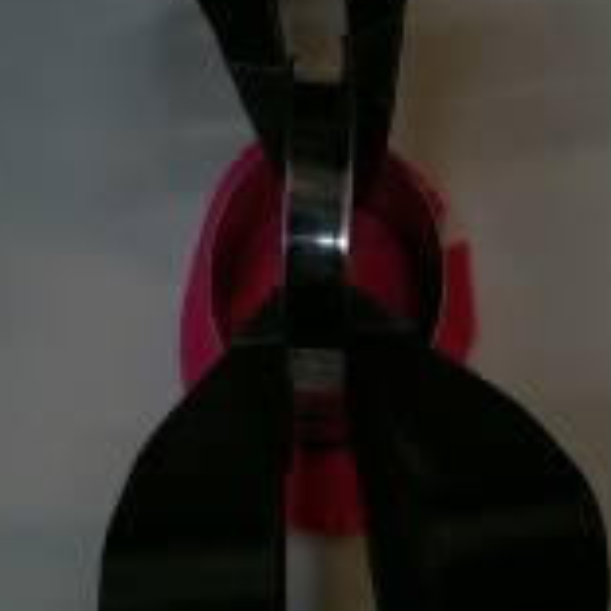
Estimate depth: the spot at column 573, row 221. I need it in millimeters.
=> 166 mm.
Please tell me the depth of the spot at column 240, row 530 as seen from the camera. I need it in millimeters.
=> 75 mm.
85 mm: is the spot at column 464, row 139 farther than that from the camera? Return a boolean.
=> True
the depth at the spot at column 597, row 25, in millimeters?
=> 174 mm.
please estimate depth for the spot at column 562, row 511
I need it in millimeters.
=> 75 mm.
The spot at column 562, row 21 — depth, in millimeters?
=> 175 mm.
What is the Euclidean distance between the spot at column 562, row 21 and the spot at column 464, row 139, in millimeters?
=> 40 mm.
